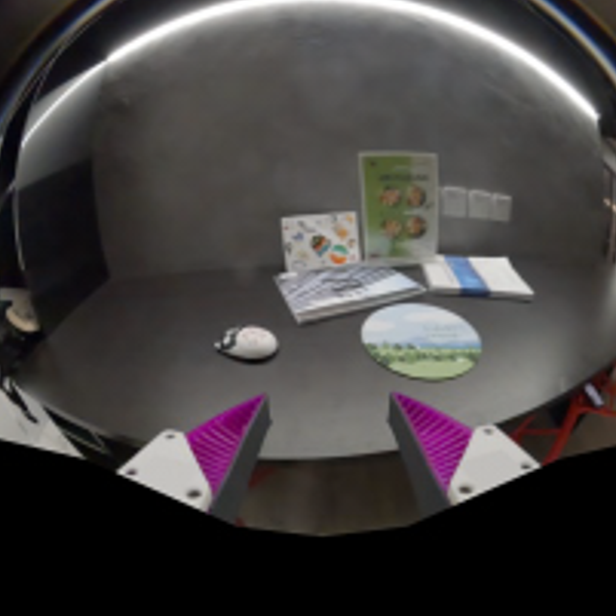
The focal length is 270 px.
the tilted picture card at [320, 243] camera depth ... 28.3 in.
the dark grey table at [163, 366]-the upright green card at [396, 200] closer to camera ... The dark grey table.
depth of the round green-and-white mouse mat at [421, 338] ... 17.1 in.
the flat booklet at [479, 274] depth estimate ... 24.0 in.
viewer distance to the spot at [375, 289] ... 23.1 in.
